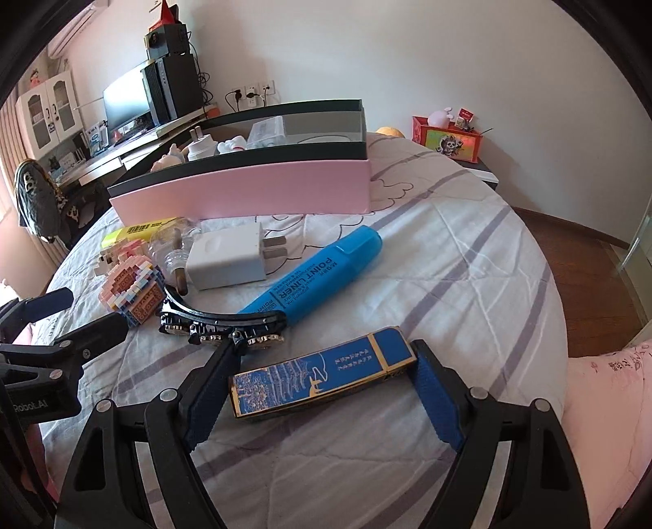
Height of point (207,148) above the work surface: 48 millimetres
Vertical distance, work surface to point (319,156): 46 millimetres
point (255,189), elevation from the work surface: 23 millimetres
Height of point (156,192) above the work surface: 37 millimetres
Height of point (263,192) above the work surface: 20 millimetres
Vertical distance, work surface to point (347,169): 36 millimetres
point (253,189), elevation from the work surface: 23 millimetres
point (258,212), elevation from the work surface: 0 millimetres
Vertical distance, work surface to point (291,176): 31 millimetres
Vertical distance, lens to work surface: 108 millimetres
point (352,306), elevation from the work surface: 0 millimetres
